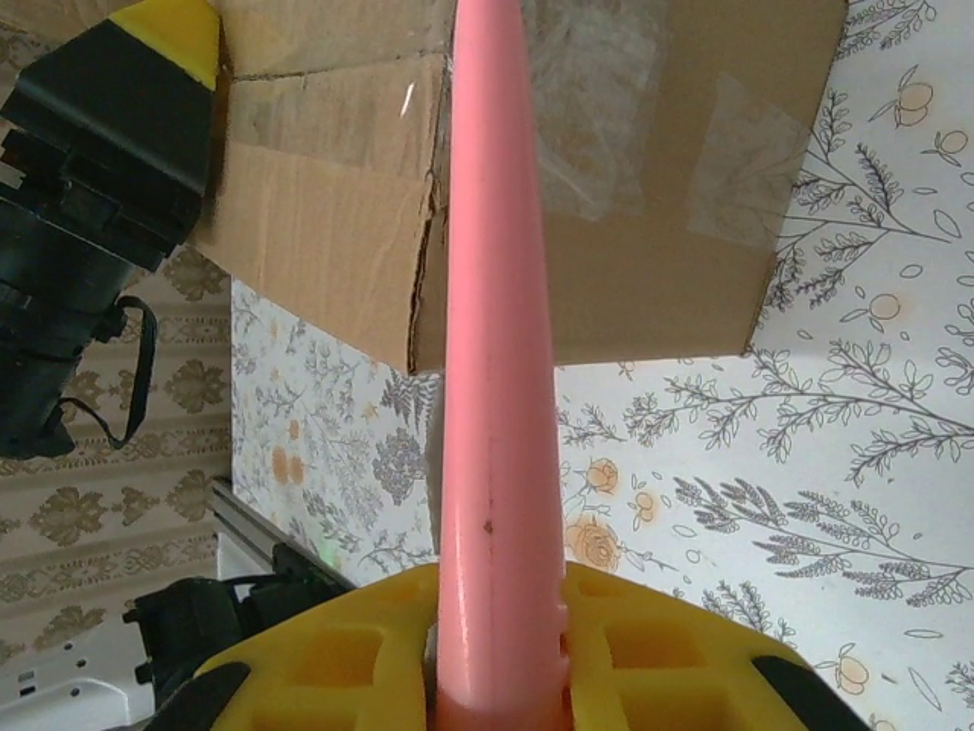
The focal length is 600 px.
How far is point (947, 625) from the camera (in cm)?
19.5
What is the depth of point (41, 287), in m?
0.237
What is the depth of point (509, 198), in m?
0.079
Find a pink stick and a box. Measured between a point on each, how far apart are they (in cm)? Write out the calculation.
Pink stick: at (502, 670), depth ≈ 6.1 cm
Box: at (677, 105), depth ≈ 17.2 cm
Gap across the image ≈ 12.0 cm
Depth gap = 17.2 − 6.1 = 11.1 cm
Total distance = √(gap across the image² + depth gap²) = √(12.0² + 11.1²) = 16.3 cm
